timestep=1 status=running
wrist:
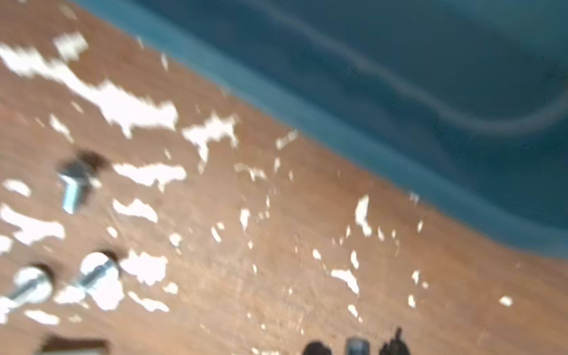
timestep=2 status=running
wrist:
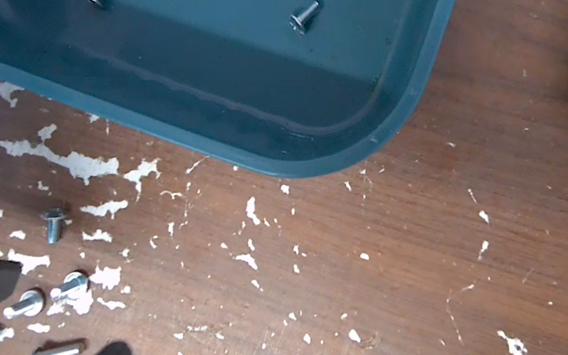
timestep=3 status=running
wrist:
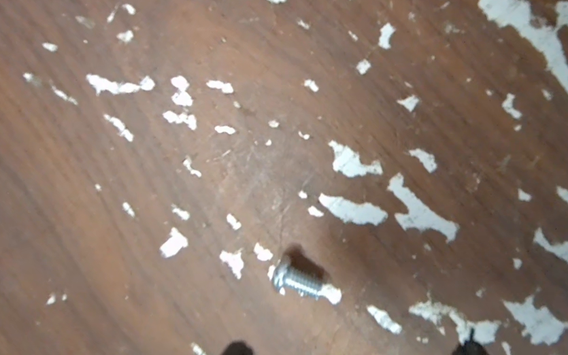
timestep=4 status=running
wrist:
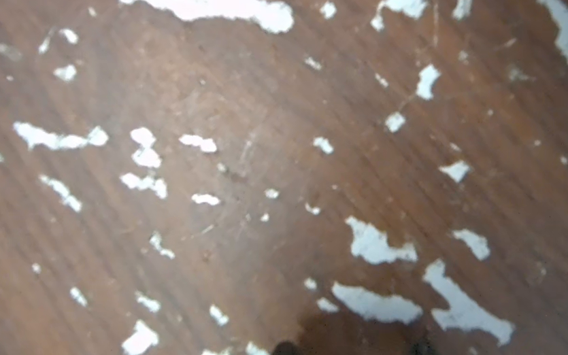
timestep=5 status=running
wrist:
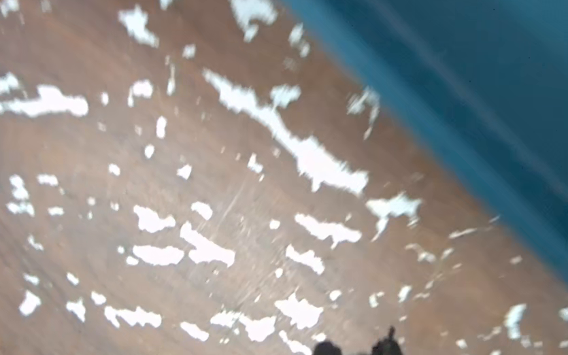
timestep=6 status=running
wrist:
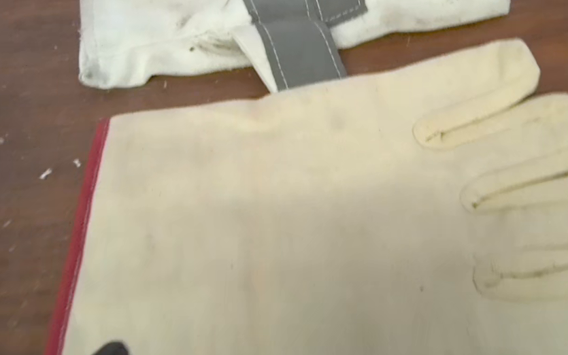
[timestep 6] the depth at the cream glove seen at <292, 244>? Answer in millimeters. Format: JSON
{"value_mm": 196}
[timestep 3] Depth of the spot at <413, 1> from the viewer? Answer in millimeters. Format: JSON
{"value_mm": 108}
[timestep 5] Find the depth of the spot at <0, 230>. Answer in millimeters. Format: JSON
{"value_mm": 194}
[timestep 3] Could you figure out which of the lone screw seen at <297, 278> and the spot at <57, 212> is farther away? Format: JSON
{"value": "spot at <57, 212>"}
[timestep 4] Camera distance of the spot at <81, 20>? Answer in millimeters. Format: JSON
{"value_mm": 95}
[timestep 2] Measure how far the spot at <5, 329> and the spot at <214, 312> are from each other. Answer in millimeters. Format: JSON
{"value_mm": 107}
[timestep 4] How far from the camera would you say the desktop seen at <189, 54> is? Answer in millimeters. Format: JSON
{"value_mm": 92}
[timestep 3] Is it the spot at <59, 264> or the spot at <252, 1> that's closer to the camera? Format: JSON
{"value": "spot at <252, 1>"}
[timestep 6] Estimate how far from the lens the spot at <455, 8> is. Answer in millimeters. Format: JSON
{"value_mm": 252}
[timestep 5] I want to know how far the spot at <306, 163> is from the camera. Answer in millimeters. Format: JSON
{"value_mm": 167}
